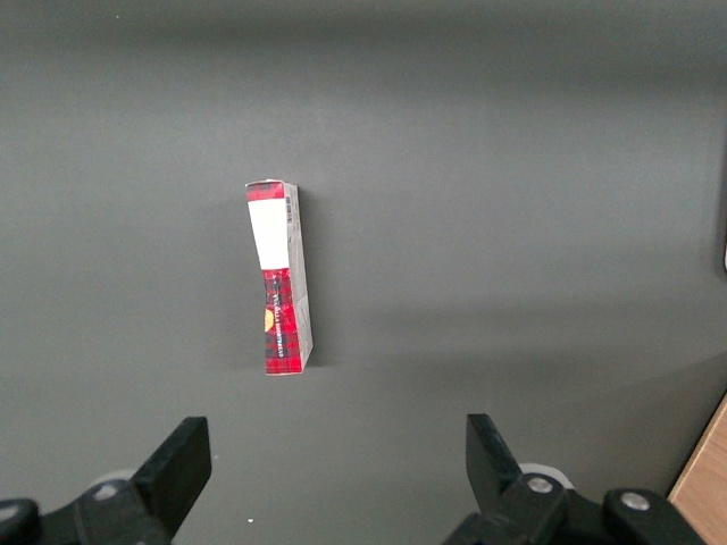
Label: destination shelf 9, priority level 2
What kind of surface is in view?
It is a plain, smooth grey surface.
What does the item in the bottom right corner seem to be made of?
It seems to be made of wood, or something with a wood-like finish.
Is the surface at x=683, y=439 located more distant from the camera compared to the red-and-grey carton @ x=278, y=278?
Yes.
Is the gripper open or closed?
It is open.
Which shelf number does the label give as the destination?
Shelf 9
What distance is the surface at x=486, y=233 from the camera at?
0.525 metres.
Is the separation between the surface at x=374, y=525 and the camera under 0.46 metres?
No.
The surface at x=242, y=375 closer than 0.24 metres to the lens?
No.
